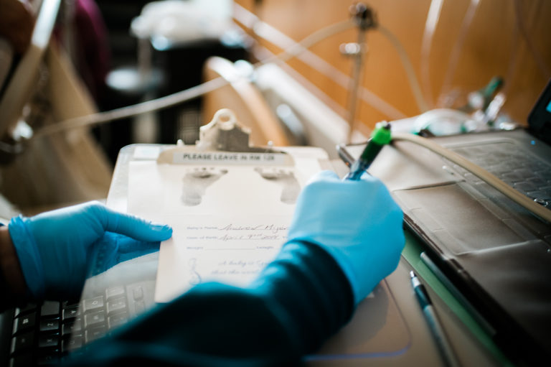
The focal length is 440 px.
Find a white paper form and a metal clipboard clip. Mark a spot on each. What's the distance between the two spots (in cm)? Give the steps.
White paper form: pixel (217, 217), depth ≈ 42.9 cm
Metal clipboard clip: pixel (224, 146), depth ≈ 51.0 cm
Gap in the image plane ≈ 7.6 cm
Depth gap = 51.0 − 42.9 = 8.1 cm
Straight-line distance = √(gap in the image plane² + depth gap²) = √(7.6² + 8.1²) = 11.1 cm
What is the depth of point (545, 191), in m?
0.437
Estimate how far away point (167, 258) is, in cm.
38.3
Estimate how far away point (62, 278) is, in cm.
39.9
